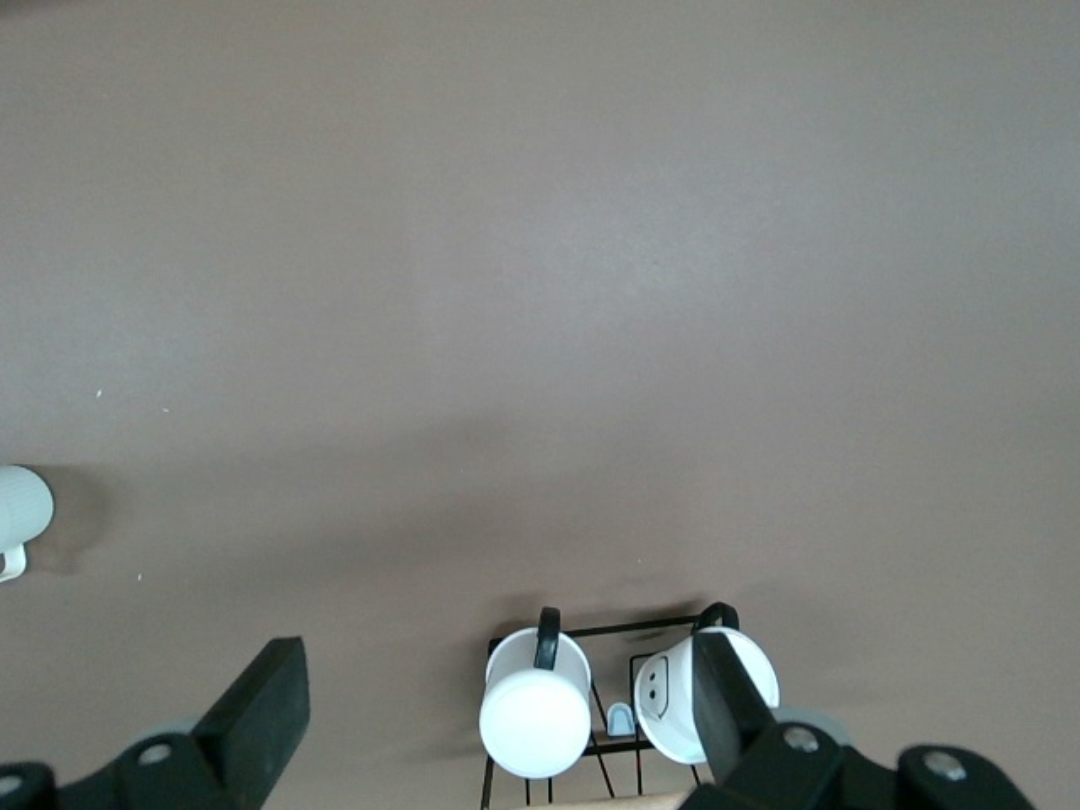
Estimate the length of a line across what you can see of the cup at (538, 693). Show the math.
True size: about 8.1 cm
Opposite edges: (485, 693), (588, 693)
Size in the image = 588 - 485 = 103 px
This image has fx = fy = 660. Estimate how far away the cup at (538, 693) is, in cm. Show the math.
Depth = focal length * true size / size in the image = 660 * 8.1 / 103 = 51.9 cm
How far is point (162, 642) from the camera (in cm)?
64.9
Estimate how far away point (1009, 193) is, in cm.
58.8
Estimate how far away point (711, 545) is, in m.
0.634
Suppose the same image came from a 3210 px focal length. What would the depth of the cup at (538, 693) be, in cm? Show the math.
Depth = focal length * true size / size in the image = 3210 * 8.1 / 103 = 252.4 cm
